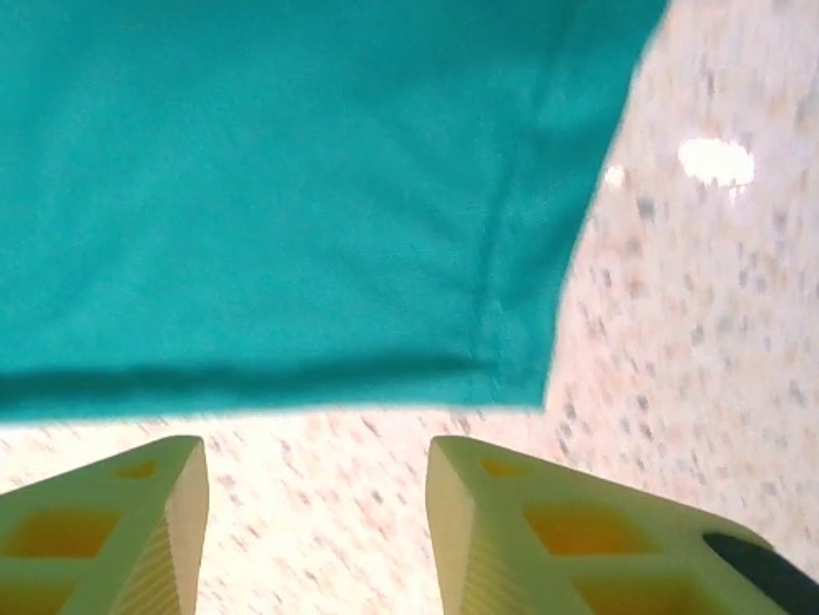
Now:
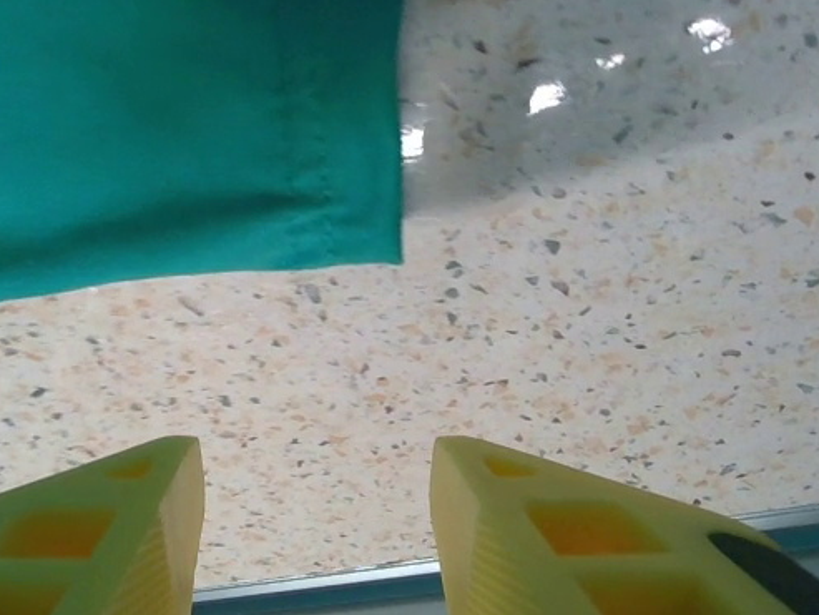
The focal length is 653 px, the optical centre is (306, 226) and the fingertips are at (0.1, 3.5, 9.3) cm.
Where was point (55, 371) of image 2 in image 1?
[247, 466]
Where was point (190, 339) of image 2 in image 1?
[362, 449]
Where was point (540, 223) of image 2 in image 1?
[634, 385]
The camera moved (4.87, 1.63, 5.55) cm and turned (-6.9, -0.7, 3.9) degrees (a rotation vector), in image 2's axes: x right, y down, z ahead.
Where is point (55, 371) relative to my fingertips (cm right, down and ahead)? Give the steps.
Same point in image 1: (247, 466)
Lens distortion: small
Without the rotation = (247, 466) rotated by (6.9, 0.7, -3.9) degrees = (270, 383)
Disparity in x = 270 - 55 = 215 px
Pixels from centre = 270 - 306 = -36 px
Depth = (focal length · move right - pixels from centre · move ahead) / disparity = (653 · 4.87 - (-36) · 5.55) / 215 = (3180.11 - (-199.8)) / 215 = 3379.91 / 215 = 15.7 cm
Right of the camera = (x - centre x) · depth / focal length = (55 - 306) · 15.7 / 653 = -6.0 cm
Down from the camera = (y - centre y) · depth / focal length = (371 - 226) · 15.7 / 653 = 3.5 cm
From the fingertips = (right, down, depth) - fingertips = (-6.0, 3.5, 15.7) - (0.1, 3.5, 9.3) = (-6.1, 0.0, 6.4) cm
Between the fingers? no
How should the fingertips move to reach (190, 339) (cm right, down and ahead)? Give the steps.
Same point in image 1: (362, 449)
Lens distortion: small
Without the rotation = (362, 449) rotated by (6.9, 0.7, -3.9) degrees = (380, 360)
Disparity in x = 380 - 190 = 190 px
Pixels from centre = 380 - 306 = 74 px
Depth = (focal length · move right - pixels from centre · move ahead) / disparity = (653 · 4.87 - 74 · 5.55) / 190 = (3180.11 - 410.7) / 190 = 2769.41 / 190 = 14.6 cm
Right of the camera = (x - centre x) · depth / focal length = (190 - 306) · 14.6 / 653 = -2.6 cm
Down from the camera = (y - centre y) · depth / focal length = (339 - 226) · 14.6 / 653 = 2.5 cm
From the fingertips = (right, down, depth) - fingertips = (-2.6, 2.5, 14.6) - (0.1, 3.5, 9.3) = (-2.7, -1.0, 5.3) cm
Between the fingers? no
